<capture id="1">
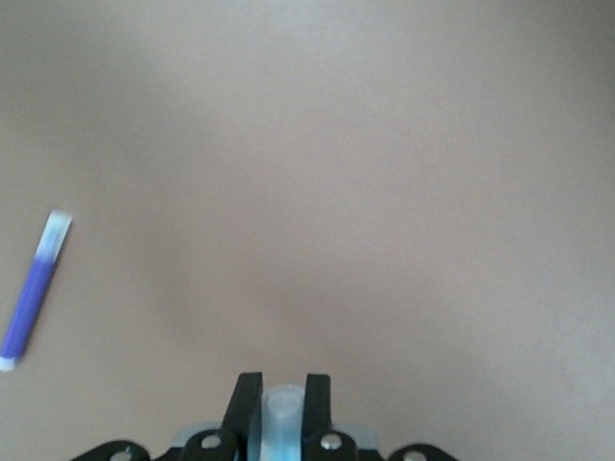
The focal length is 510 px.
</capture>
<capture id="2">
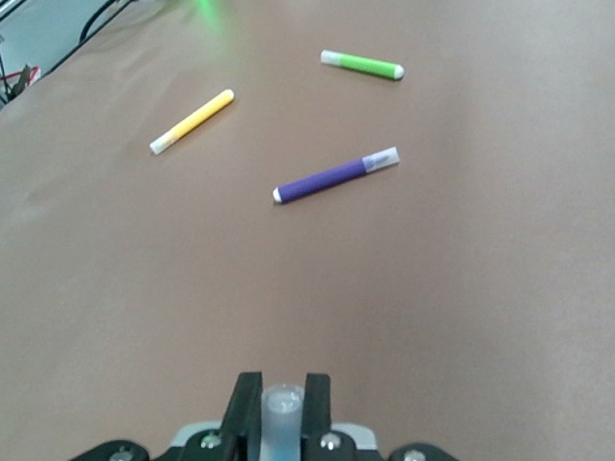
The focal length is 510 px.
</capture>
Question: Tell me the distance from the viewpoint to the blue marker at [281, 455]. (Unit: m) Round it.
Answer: 0.15 meters.

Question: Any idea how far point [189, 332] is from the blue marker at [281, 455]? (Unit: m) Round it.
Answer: 0.31 meters.

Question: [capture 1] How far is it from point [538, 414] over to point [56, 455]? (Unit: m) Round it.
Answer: 0.39 meters.

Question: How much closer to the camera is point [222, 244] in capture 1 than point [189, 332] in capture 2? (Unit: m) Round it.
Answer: 0.06 meters.

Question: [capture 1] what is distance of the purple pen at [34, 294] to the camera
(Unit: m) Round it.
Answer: 0.40 meters.

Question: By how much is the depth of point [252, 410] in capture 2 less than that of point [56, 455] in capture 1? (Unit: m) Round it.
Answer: 0.28 meters.

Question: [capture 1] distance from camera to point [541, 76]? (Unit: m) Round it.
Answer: 0.34 meters.

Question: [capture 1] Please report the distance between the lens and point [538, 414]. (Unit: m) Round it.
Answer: 0.37 meters.

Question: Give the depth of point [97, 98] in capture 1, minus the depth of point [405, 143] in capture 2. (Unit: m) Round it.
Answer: -0.14 meters.

